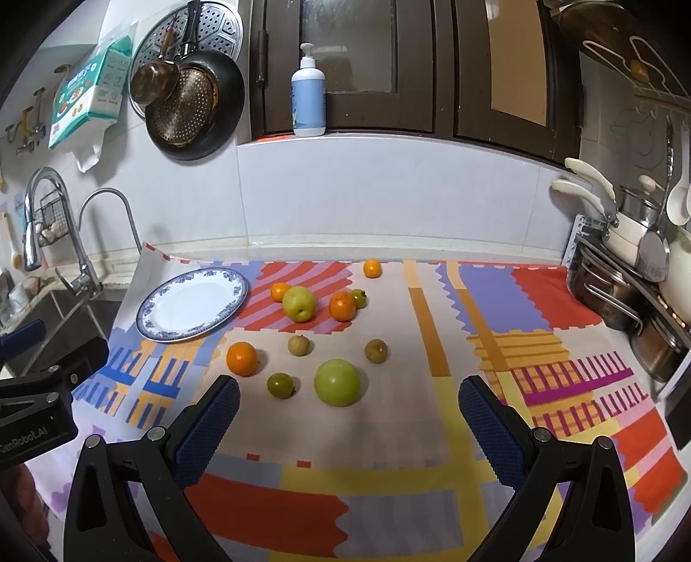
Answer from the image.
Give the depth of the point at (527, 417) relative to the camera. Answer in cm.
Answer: 23.1
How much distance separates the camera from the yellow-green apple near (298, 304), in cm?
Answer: 35.7
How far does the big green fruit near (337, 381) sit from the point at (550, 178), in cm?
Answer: 55.9
